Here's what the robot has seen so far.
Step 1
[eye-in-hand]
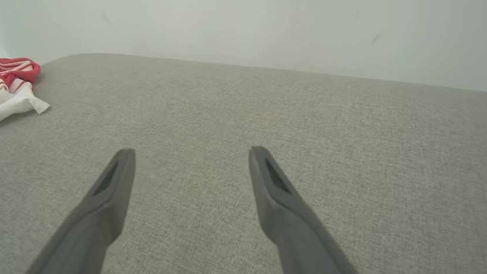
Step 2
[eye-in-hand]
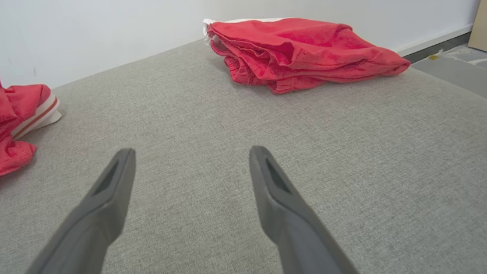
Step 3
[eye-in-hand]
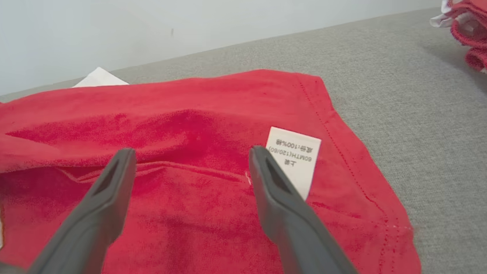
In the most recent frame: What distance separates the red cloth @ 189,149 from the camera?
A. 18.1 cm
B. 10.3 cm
A
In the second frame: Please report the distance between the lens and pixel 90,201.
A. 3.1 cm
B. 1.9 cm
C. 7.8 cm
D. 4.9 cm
C
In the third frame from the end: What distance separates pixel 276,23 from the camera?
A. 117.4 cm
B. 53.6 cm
B
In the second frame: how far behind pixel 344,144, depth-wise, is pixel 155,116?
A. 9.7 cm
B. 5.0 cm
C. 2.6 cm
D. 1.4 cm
B
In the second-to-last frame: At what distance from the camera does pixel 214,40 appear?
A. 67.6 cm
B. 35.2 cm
B
